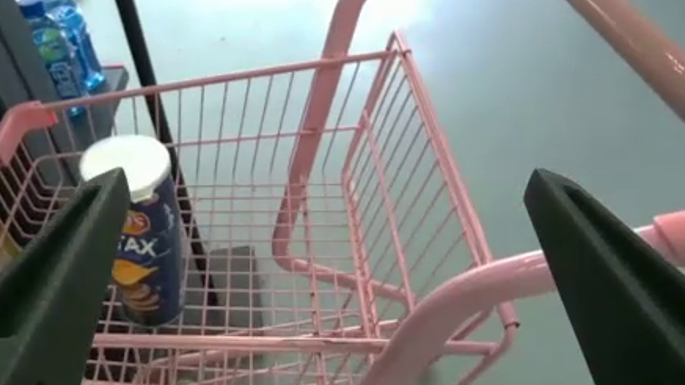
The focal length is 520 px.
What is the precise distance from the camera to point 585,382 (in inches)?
41.28

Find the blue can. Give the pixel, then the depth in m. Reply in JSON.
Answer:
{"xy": [139, 244], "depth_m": 0.411}

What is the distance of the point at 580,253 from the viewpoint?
0.107 m

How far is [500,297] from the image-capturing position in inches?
10.70

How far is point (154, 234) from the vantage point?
15.80 inches

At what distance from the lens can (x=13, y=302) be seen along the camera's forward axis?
80 mm

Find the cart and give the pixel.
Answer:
(413,79)

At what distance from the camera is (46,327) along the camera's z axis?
7.7cm
